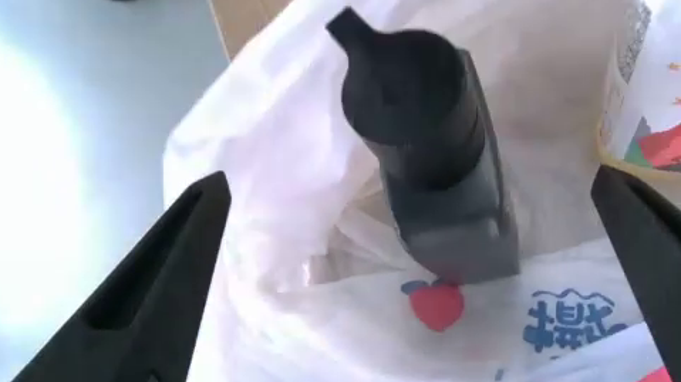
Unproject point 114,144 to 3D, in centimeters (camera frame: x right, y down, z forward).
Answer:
(-68.2, -14.2, 146.8)

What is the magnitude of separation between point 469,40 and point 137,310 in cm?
15.2

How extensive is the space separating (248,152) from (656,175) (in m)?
0.16

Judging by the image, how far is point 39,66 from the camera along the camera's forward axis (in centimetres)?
169.4

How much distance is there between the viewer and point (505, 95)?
8.37 inches

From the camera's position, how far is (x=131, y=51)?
1.58 meters

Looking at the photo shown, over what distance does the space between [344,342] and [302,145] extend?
9.1 centimetres

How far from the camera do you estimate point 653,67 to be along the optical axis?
135 millimetres

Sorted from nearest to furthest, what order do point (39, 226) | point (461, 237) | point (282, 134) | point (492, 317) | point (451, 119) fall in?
point (451, 119), point (461, 237), point (282, 134), point (492, 317), point (39, 226)

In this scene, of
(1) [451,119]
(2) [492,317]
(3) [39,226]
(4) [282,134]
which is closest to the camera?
(1) [451,119]

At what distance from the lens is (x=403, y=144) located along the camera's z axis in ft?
0.36

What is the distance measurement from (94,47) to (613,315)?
1.80 m

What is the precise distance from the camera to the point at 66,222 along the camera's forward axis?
1449 millimetres

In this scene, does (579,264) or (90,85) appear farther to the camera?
(90,85)

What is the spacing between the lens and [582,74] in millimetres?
209

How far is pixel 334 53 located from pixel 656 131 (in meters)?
0.12

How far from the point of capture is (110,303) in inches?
3.22

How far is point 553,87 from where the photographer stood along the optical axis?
0.21 metres

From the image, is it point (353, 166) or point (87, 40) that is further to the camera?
point (87, 40)

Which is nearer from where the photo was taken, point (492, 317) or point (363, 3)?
point (363, 3)

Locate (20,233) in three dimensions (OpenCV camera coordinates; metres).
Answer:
(-0.980, 0.133, 1.494)

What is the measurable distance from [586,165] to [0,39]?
7.093 ft

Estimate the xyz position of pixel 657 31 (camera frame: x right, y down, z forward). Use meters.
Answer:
(0.088, -0.044, 0.125)
